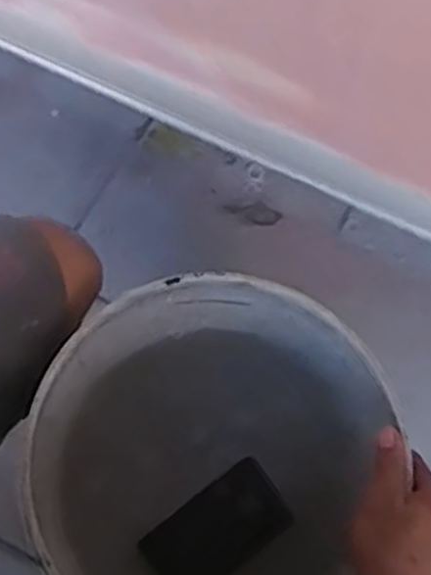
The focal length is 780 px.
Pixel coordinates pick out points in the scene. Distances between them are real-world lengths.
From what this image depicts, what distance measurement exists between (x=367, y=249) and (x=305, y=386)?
0.37m

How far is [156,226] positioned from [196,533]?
0.48m

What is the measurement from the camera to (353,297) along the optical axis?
1.02 meters

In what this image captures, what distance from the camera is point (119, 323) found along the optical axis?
2.197ft

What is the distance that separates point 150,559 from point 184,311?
215 millimetres

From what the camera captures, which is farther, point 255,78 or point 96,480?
point 96,480

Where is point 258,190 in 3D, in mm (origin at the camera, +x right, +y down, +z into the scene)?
(58, -131, 1055)

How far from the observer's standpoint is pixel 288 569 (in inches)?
25.85

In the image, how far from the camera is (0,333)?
63.0 cm

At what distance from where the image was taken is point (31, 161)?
1067mm

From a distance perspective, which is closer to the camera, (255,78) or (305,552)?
(255,78)

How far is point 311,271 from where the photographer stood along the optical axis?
1027 mm

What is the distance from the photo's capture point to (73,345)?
632 mm

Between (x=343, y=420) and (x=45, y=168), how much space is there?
1.896 feet

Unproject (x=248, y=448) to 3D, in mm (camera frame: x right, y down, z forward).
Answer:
(29, 144, 699)

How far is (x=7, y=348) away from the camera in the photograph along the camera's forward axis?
0.63 meters

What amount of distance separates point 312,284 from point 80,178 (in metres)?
0.34

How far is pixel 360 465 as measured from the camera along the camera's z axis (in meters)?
0.67

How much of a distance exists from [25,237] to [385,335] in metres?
0.53

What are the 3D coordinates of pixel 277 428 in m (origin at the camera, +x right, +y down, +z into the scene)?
(0.056, 0.126, 0.700)
